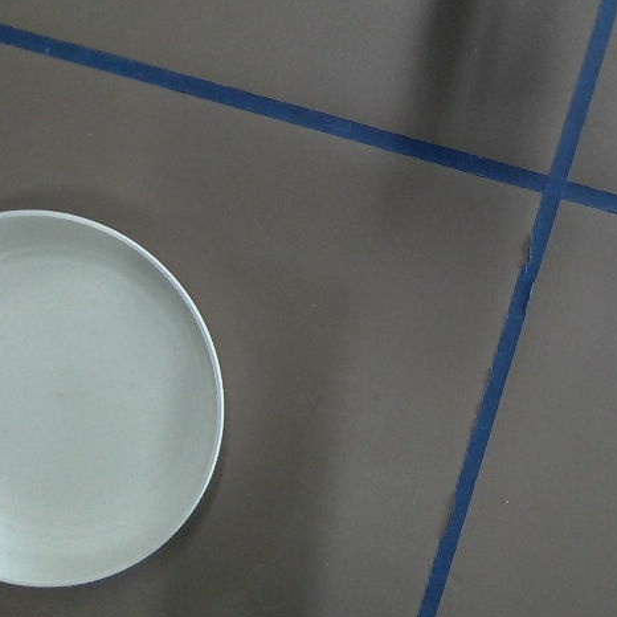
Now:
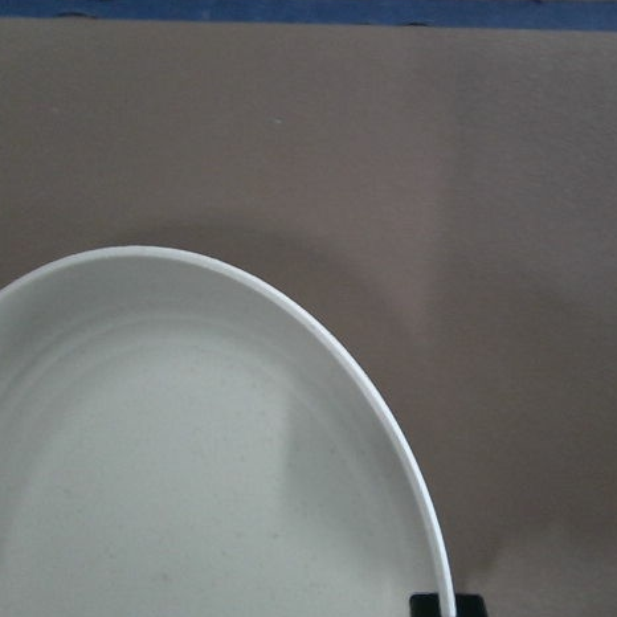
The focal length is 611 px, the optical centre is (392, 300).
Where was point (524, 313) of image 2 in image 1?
[256, 286]
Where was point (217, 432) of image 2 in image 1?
[75, 328]
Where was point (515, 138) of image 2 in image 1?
[265, 188]
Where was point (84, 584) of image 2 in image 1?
out of view
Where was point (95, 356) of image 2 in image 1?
[1, 275]
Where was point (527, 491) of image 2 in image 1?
[245, 378]
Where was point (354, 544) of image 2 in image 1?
[147, 396]
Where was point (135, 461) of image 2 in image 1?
[23, 338]
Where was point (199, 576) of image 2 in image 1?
[58, 405]
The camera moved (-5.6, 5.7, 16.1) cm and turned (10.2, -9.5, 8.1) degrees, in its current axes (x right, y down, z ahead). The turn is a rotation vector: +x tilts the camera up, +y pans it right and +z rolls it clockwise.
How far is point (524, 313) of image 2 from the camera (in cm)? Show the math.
Same point in image 1: (256, 286)
Lens distortion: small
Without the rotation = (256, 286) rotated by (-10.2, 9.5, -8.1) degrees = (365, 407)
Parallax in x = 365 - 524 = -159 px
Pixels from centre = 365 - 392 = -27 px
Depth = (focal length * move right - pixels from centre * move ahead) / parallax = (611 * (-5.6) - (-27) * 16.1) / (-159) = (-3421.6 - (-434.7)) / (-159) = -2986.9 / (-159) = 18.8 cm
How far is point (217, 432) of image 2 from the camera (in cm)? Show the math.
Same point in image 1: (75, 328)
Lens distortion: small
Without the rotation = (75, 328) rotated by (-10.2, 9.5, -8.1) degrees = (201, 470)
Parallax in y = 470 - 432 = 38 px
Pixels from centre = 470 - 300 = 170 px
Depth = (focal length * move down - pixels from centre * move ahead) / parallax = (611 * 5.7 - 170 * 16.1) / 38 = (3482.7 - 2737) / 38 = 745.7 / 38 = 19.6 cm
